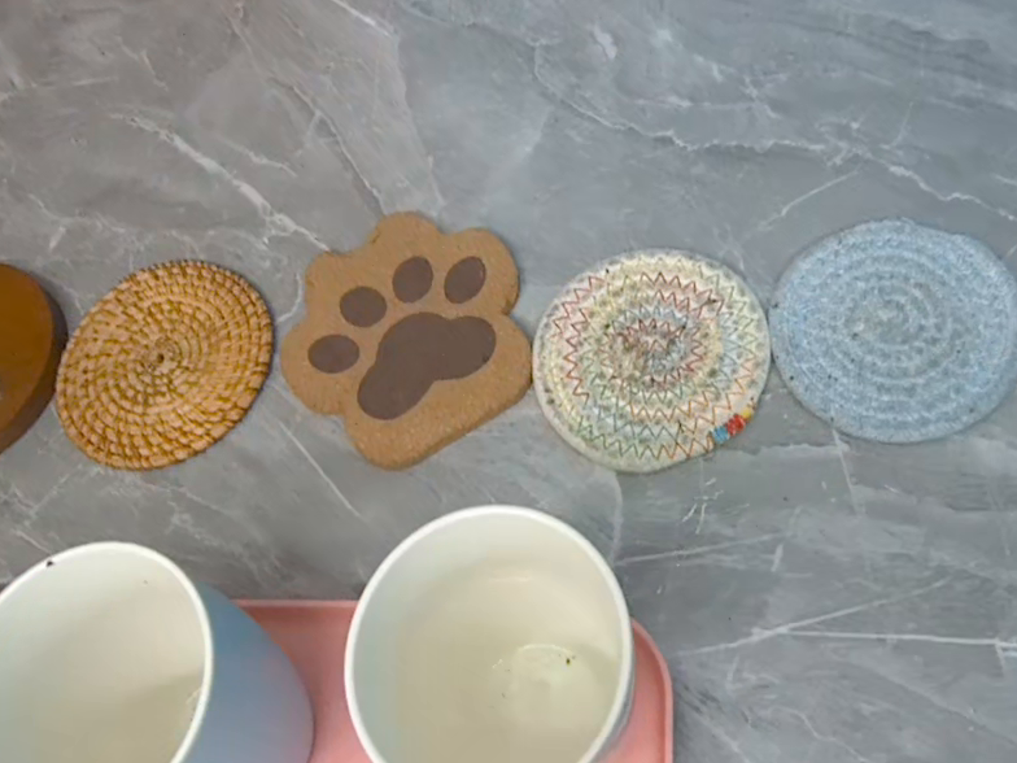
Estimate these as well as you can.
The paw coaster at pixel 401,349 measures 114 millimeters across.
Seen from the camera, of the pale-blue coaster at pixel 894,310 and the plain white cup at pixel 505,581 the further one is the pale-blue coaster.
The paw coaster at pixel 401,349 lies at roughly 405 millimeters from the camera.
